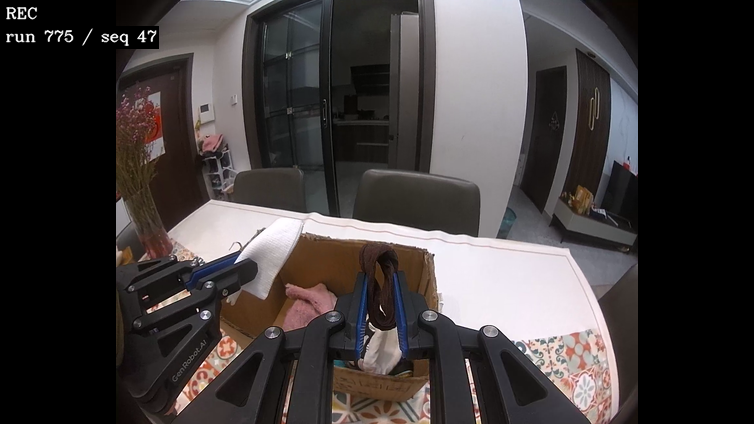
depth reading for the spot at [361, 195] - 60.2 cm
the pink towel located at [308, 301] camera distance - 24.3 cm
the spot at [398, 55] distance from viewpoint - 104.7 cm
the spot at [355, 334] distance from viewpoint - 7.0 cm
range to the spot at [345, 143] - 321.3 cm
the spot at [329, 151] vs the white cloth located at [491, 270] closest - the white cloth located at [491, 270]
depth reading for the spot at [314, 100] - 124.7 cm
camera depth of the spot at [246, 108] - 124.8 cm
